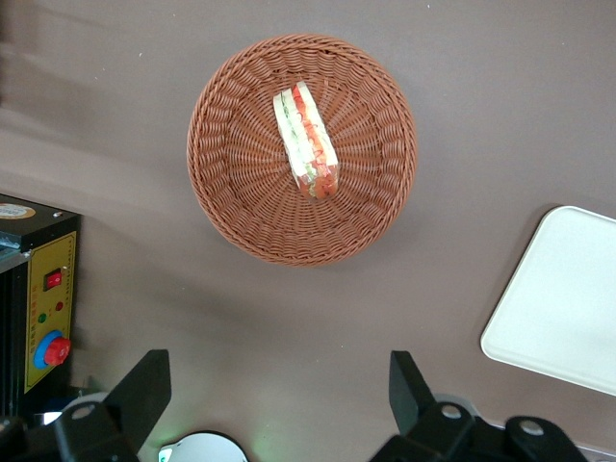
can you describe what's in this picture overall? a round wicker basket with a wrapped sandwich in it sits on a plain grey-brown surface. there's a white rounded board or tray on the right, and a black and yellow box with a red knob on the left. dark gripper parts poke in along the bottom edge.
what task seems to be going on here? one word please picking
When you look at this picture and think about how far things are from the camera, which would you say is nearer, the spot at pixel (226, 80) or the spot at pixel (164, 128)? spot at pixel (226, 80)
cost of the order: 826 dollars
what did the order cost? 826 dollars
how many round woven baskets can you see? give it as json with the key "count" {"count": 1}
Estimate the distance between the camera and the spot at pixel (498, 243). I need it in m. 0.552
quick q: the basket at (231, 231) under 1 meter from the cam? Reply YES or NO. YES
